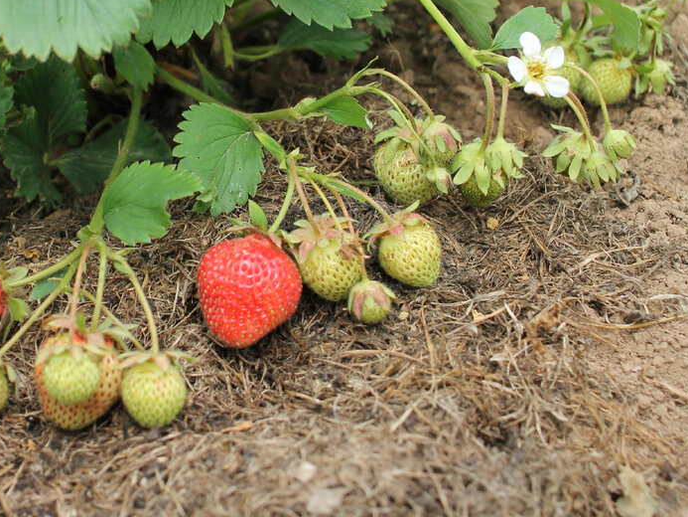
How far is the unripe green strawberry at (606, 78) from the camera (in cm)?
67.8
